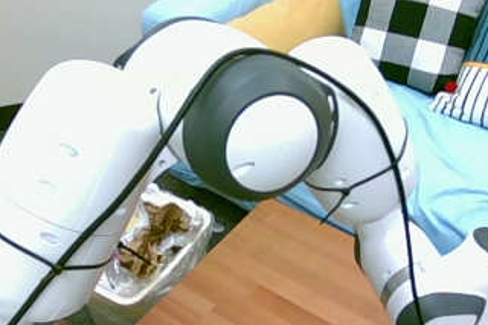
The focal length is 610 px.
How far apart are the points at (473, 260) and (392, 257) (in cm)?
9.8
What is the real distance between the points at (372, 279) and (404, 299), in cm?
6.6
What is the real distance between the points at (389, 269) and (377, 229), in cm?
21.1
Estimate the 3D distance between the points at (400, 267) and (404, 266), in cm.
0.6
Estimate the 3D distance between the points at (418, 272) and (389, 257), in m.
0.05
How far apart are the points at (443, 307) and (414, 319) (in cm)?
3.7
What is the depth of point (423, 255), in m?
0.77
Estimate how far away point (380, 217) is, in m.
0.56
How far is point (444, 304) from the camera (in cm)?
72.0
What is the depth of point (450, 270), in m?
0.74
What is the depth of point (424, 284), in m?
0.74
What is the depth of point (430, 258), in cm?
77.1
